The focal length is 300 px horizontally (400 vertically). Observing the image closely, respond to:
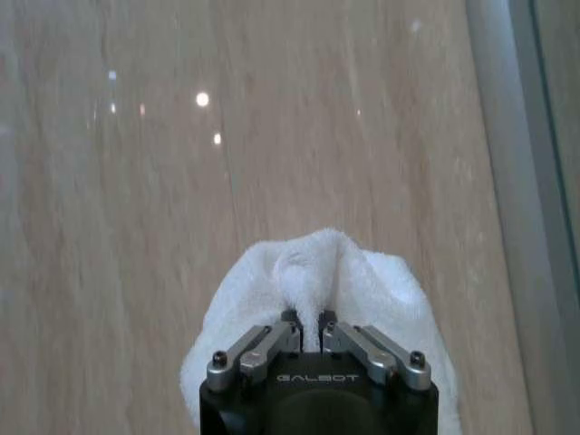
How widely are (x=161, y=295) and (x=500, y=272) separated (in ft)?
1.073

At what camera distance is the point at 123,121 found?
0.271 metres

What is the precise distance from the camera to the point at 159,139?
273mm

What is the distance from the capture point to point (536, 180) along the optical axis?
26.4cm

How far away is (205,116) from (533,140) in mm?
302

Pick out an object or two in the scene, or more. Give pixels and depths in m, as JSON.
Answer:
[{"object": "bunched towel", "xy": [381, 291], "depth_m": 0.219}]

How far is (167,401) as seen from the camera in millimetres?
258

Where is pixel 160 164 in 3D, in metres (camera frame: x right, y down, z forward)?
(-0.123, -0.039, 0.271)

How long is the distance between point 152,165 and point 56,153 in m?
0.084

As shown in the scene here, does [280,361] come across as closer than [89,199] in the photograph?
Yes

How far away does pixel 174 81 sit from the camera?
0.908ft

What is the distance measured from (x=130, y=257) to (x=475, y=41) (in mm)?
371

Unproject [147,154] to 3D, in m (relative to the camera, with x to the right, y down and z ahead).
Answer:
(-0.136, -0.046, 0.271)

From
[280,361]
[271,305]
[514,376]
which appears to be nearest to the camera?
[280,361]

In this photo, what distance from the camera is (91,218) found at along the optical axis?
0.263 metres

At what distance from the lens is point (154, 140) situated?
0.894 ft

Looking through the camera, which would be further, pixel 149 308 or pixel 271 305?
pixel 149 308

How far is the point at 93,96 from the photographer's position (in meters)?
0.270
